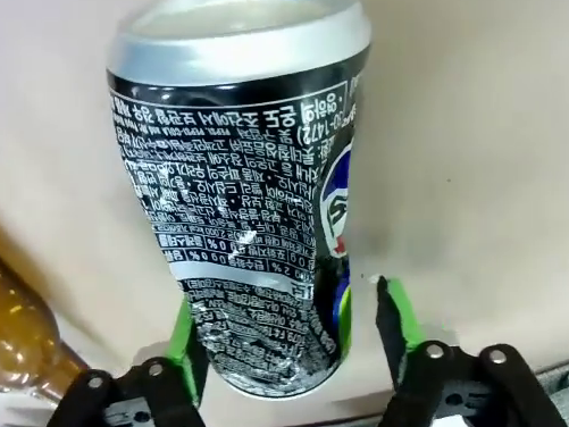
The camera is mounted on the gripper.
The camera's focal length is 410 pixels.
Prompt: From where this photo was taken, how far away is the black can located at x=244, y=190?
Response: 76 mm

Prompt: Is the surface at x=174, y=245 or the surface at x=72, y=189 the nearer one?
Response: the surface at x=174, y=245

Prompt: Farther one, the surface at x=546, y=298 or the blue-and-white emblem located at x=335, y=201?
Response: the surface at x=546, y=298

Prompt: what depth is the surface at x=498, y=51 at
Response: 96 mm

Prompt: whether the surface at x=403, y=50 is farther from the viewer than the surface at x=206, y=56
Response: yes

Prompt: Depth to the surface at x=333, y=149, please.
Response: 75 mm

